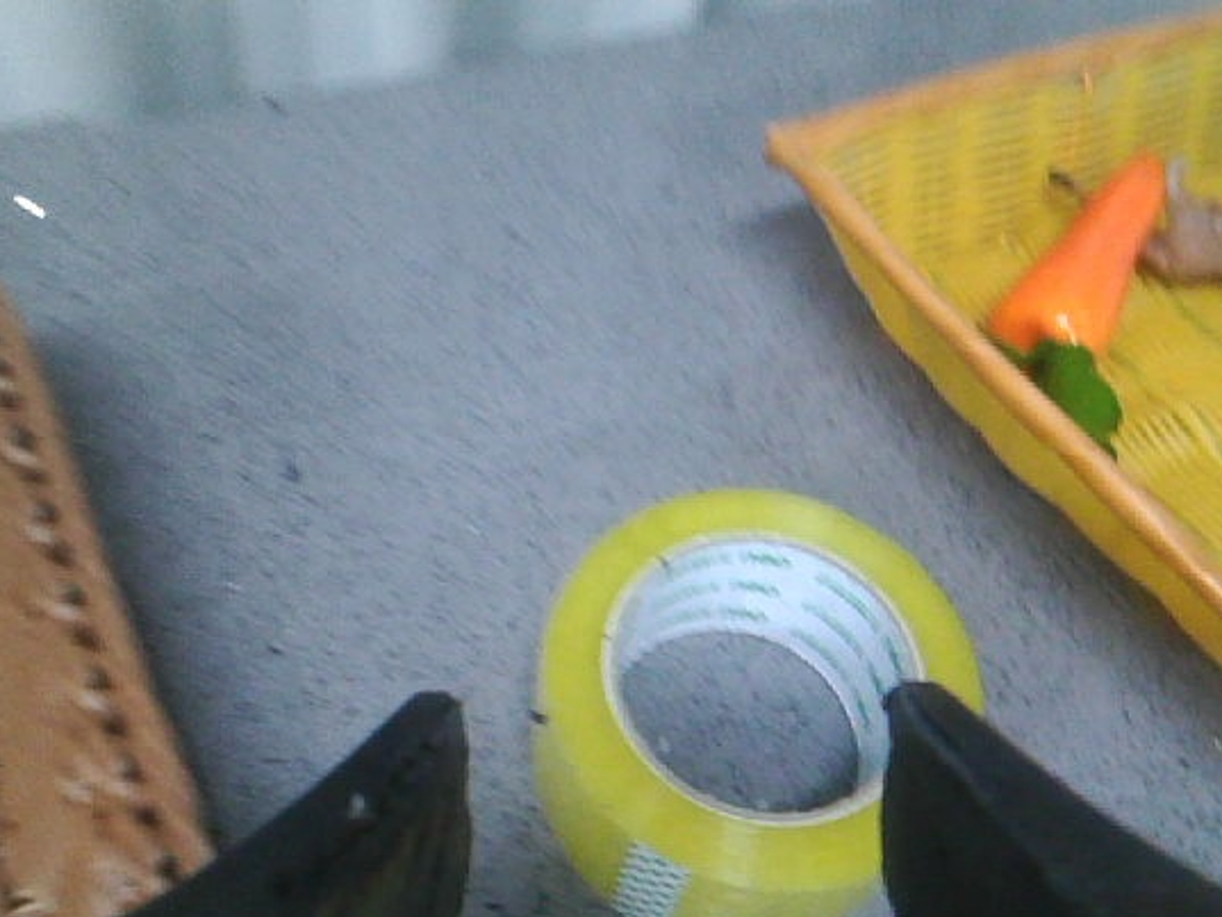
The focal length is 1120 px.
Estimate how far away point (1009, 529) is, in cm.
37.8
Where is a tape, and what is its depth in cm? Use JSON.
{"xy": [777, 567], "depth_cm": 31.5}
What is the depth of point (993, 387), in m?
0.33
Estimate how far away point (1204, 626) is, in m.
0.31
